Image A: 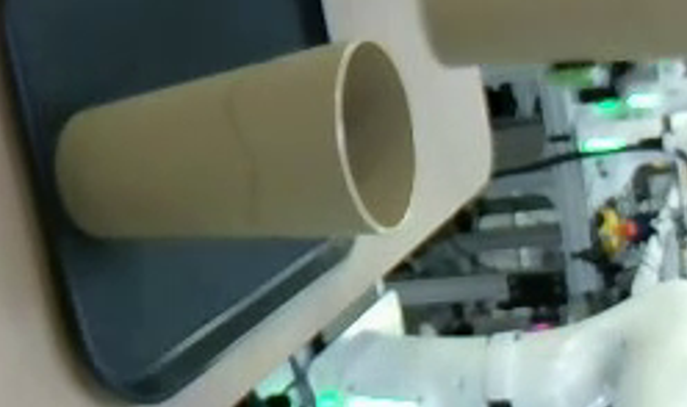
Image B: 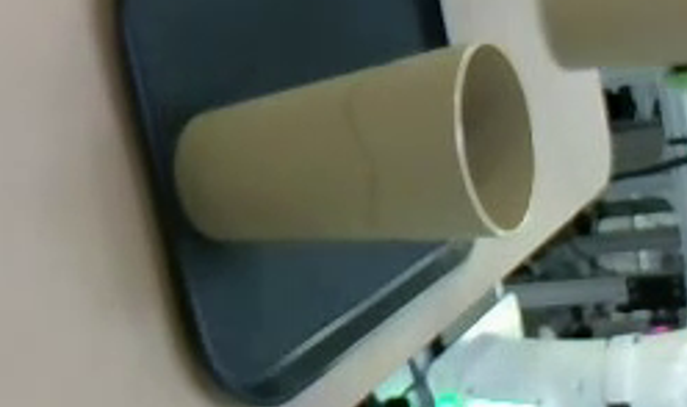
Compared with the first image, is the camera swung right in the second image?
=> no
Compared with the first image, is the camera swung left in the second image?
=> yes
